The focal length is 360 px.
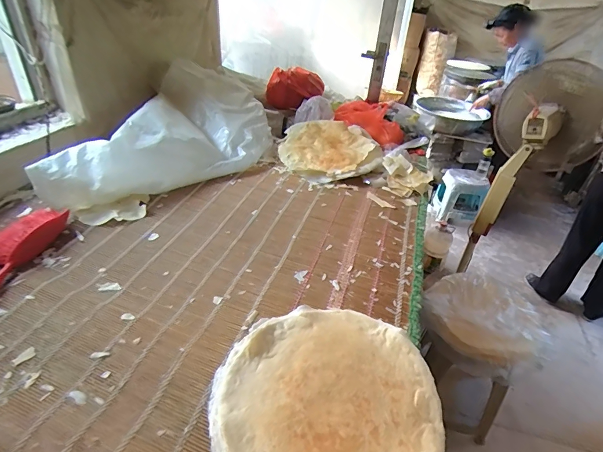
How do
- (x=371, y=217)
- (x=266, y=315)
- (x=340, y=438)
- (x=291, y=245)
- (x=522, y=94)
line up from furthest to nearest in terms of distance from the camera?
(x=522, y=94)
(x=371, y=217)
(x=291, y=245)
(x=266, y=315)
(x=340, y=438)

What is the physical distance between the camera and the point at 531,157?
1.534 m

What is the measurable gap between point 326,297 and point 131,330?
413 millimetres

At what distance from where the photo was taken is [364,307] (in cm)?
81.2

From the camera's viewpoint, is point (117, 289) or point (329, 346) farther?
point (117, 289)

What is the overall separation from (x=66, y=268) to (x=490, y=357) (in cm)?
123.2

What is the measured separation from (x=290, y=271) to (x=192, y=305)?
0.246m

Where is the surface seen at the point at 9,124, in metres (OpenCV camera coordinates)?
(-1.014, -0.355, 1.304)

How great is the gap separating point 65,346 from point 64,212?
43.2 centimetres

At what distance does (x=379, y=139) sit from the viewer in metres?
1.536

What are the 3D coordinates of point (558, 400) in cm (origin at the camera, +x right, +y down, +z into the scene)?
(117.0, 79.4, 159.3)

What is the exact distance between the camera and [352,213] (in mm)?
1148

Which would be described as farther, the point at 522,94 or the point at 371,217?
the point at 522,94

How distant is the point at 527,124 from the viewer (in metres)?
1.368

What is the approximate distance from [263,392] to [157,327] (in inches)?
11.44

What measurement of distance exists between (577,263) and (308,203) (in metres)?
1.728

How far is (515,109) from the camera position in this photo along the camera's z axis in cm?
155.4

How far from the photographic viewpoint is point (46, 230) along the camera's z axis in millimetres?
967

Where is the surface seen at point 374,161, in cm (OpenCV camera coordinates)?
(27.9, -24.6, 136.3)

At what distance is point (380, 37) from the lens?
76.29 inches

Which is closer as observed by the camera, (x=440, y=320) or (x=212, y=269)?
(x=212, y=269)

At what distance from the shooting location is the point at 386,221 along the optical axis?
1110 millimetres

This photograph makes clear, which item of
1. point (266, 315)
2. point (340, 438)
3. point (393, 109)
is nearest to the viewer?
point (340, 438)
